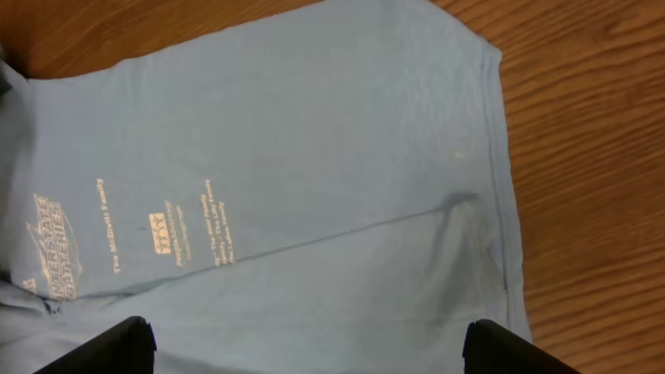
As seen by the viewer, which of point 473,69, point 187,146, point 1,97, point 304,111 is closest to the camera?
point 473,69

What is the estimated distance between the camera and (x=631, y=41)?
30.1cm

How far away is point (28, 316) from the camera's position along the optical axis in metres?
0.414

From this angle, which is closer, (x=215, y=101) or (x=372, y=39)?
(x=372, y=39)

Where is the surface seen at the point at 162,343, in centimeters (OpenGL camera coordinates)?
(-17.3, -15.9, -38.2)

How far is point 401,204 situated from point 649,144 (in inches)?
7.22

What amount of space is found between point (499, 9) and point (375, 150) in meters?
0.145

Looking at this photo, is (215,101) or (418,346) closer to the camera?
(418,346)

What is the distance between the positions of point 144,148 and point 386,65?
0.809 feet

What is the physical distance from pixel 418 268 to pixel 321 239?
0.282 ft

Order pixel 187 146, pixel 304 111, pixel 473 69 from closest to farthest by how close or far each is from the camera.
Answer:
pixel 473 69 < pixel 304 111 < pixel 187 146

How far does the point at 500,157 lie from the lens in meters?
0.319

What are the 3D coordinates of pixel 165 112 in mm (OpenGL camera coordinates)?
(-163, 73, -375)

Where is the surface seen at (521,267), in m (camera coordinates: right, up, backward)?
(0.150, -0.064, -0.318)

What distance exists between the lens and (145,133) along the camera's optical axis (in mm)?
380

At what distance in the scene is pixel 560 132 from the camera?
0.311 m

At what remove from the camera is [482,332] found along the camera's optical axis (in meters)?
0.089

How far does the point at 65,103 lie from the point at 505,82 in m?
0.426

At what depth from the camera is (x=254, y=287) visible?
361 millimetres

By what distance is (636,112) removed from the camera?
0.301 m

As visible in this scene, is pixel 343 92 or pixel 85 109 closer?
pixel 343 92

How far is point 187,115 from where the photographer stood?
37.0 centimetres

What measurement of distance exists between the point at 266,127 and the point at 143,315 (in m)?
0.231
